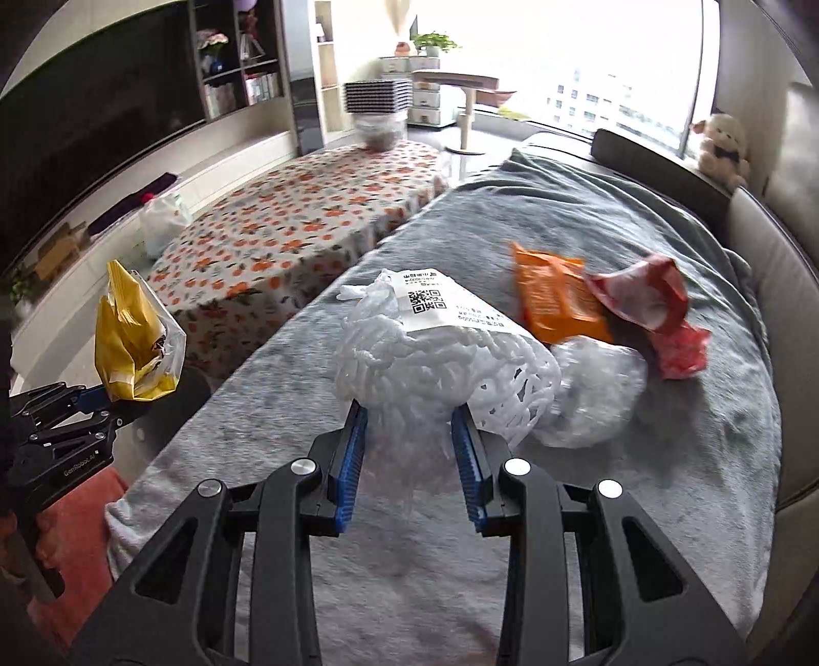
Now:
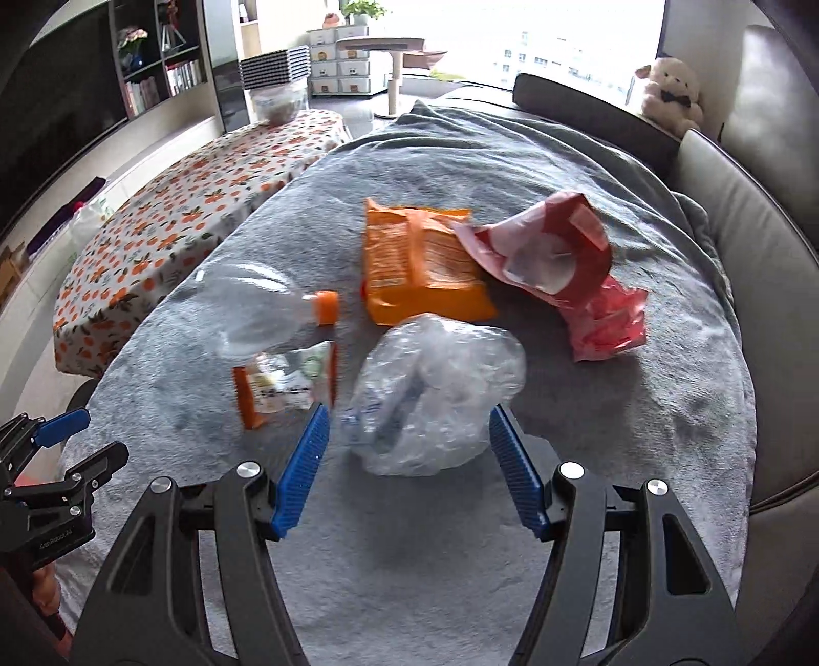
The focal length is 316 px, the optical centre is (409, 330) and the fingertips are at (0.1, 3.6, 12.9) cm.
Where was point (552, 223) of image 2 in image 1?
[651, 279]
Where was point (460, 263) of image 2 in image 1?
[586, 302]
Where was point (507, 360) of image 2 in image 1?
[633, 370]
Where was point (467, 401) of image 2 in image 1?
[612, 396]
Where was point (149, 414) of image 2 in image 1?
[323, 401]
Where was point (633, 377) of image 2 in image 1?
[698, 394]
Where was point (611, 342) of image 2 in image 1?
[686, 367]
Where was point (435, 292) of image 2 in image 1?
[578, 322]
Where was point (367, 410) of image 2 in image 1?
[552, 399]
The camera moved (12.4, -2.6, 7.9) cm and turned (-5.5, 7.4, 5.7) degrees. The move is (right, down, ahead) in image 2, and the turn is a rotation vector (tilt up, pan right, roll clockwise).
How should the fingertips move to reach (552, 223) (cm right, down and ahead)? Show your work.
Match in image 1: (651, 279)
Lens distortion: too large to triangulate
Depth by eye: about 24.6 cm
Right of the camera: about 12.6 cm
Down from the camera: about -9.4 cm
Offset = (right, down, depth) - fingertips = (12.6, -9.4, 24.6) - (0.1, 3.6, 12.9) = (12.5, -13.0, 11.7) cm
Between the fingers? no
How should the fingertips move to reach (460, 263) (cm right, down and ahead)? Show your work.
Match in image 1: (586, 302)
Lens distortion: too large to triangulate
Depth by eye: about 29.7 cm
Right of the camera: about 5.0 cm
Down from the camera: about -6.4 cm
Offset = (right, down, depth) - fingertips = (5.0, -6.4, 29.7) - (0.1, 3.6, 12.9) = (4.9, -10.0, 16.8) cm
Between the fingers? no
